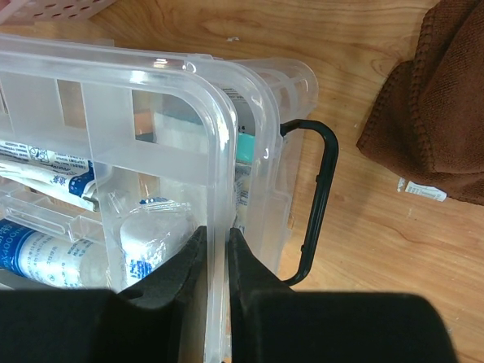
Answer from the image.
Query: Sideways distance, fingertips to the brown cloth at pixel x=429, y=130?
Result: Right: 11.3cm.
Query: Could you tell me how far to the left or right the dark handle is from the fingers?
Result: Right: 5.4cm.
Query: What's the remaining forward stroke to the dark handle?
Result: 1.9cm.
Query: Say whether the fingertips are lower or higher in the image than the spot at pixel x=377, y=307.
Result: Higher.
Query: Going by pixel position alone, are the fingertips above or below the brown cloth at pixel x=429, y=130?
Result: Below.
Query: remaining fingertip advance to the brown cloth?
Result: 5.4cm.
